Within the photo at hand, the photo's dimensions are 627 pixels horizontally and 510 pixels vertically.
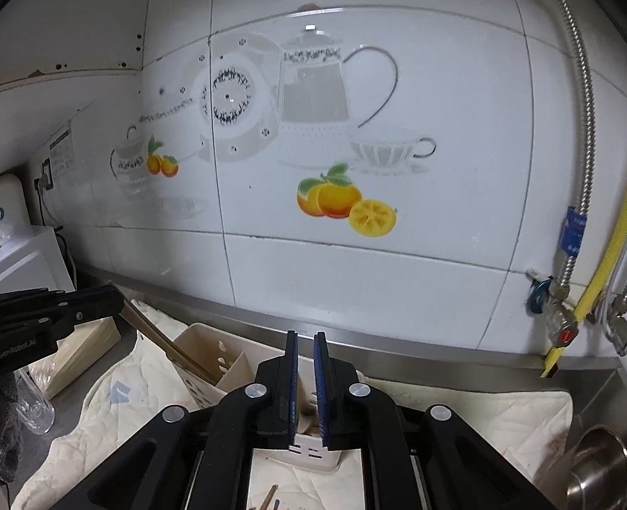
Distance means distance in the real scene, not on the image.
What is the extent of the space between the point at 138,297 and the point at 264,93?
38.8cm

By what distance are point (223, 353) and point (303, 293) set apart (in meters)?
0.119

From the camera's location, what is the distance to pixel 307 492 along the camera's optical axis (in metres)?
0.208

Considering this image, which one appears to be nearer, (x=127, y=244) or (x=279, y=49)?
(x=279, y=49)

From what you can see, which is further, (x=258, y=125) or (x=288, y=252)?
(x=288, y=252)

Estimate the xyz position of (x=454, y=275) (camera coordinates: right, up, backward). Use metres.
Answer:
(0.145, -0.018, -0.246)

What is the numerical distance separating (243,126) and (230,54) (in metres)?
0.091

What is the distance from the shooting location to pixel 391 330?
0.973ft

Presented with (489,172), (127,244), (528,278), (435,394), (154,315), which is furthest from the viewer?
(127,244)

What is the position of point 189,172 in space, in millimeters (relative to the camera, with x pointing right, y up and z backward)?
(-151, 105, -291)

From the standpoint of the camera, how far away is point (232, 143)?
260 millimetres

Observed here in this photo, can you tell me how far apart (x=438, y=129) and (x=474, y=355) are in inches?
9.90

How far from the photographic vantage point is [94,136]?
315 millimetres

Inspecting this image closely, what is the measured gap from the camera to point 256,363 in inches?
10.34

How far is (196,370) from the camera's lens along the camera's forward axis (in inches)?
9.29

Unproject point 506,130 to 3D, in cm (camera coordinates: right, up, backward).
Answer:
(17.5, 11.5, -17.3)

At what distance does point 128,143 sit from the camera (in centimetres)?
29.9

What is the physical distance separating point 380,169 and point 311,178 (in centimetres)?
6.7

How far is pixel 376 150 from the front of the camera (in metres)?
0.223

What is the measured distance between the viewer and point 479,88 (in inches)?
6.54

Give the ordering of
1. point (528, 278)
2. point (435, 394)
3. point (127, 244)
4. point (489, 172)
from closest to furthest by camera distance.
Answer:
point (489, 172) < point (528, 278) < point (435, 394) < point (127, 244)

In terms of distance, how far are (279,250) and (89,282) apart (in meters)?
0.525

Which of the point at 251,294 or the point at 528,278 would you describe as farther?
the point at 251,294
